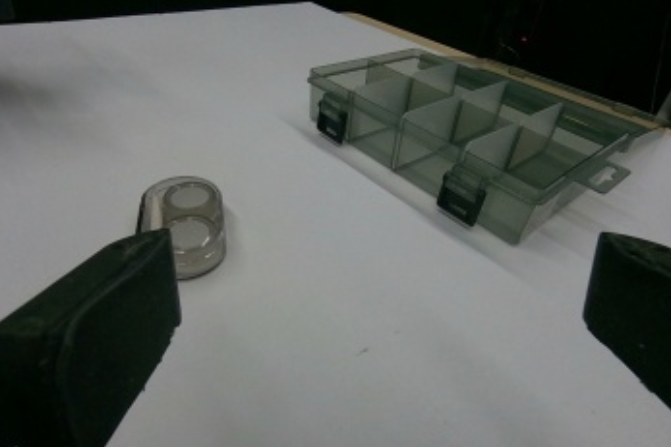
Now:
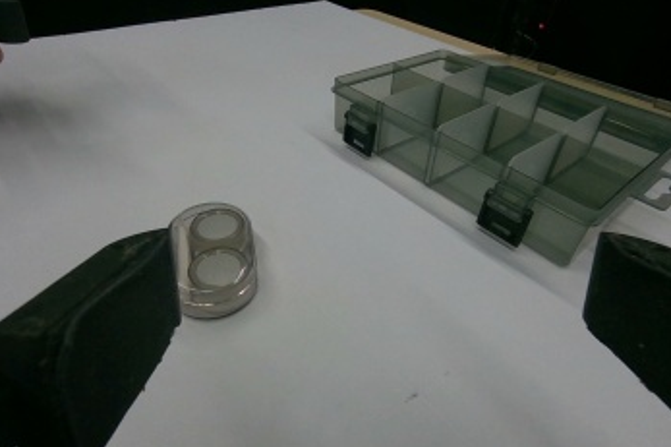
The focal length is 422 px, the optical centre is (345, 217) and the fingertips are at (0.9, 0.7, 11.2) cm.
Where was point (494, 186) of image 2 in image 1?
[451, 169]
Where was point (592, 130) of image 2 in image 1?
[549, 125]
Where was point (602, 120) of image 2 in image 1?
[559, 117]
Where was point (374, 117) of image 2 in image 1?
[345, 105]
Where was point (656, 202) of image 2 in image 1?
[598, 187]
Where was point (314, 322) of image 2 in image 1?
[277, 286]
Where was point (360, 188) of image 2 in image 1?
[329, 171]
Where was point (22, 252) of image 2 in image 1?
[0, 221]
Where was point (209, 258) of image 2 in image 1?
[180, 224]
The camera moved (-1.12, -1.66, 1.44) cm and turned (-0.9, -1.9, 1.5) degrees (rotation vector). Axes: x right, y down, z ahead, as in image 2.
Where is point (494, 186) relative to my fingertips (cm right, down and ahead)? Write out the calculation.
Match in image 1: (451, 169)
Lens distortion: small
Corrected for the turn = (451, 169) rotated by (0.9, 1.9, -1.5) degrees = (465, 159)
Disparity in x = 465 − 494 = -29 px
Pixels from centre = 465 − 345 = 120 px
Depth = (focal length × move right − pixels from centre × move ahead) ÷ disparity = (422 × (-1.12) − 120 × 1.44) ÷ (-29) = (-472.64 − 172.8) ÷ (-29) = -645.44 ÷ (-29) = 22.3 cm
Right of the camera = (x − centre x) × depth ÷ focal length = (494 − 345) × 22.3 ÷ 422 = 7.9 cm
Down from the camera = (y − centre y) × depth ÷ focal length = (186 − 217) × 22.3 ÷ 422 = -1.6 cm
Offset = (right, down, depth) − fingertips = (7.9, -1.6, 22.3) − (0.9, 0.7, 11.2) = (7.0, -2.3, 11.1) cm
If I closed now, would that point be between the fingertips? no
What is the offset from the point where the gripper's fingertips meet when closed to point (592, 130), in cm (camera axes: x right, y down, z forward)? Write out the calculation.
Match in image 1: (549, 125)
Lens distortion: small
Corrected for the turn = (549, 125) rotated by (0.9, 1.9, -1.5) degrees = (565, 111)
Disparity in x = 565 − 592 = -27 px
Pixels from centre = 565 − 345 = 220 px
Depth = (focal length × move right − pixels from centre × move ahead) ÷ disparity = (422 × (-1.12) − 220 × 1.44) ÷ (-27) = (-472.64 − 316.8) ÷ (-27) = -789.44 ÷ (-27) = 29.2 cm
Right of the camera ≈ 17.2 cm
Down from the camera ≈ -6.1 cm
Offset = (right, down, depth) − fingertips = (17.2, -6.1, 29.2) − (0.9, 0.7, 11.2) = (16.3, -6.8, 18.0) cm
If I closed now, would that point be between the fingertips? no
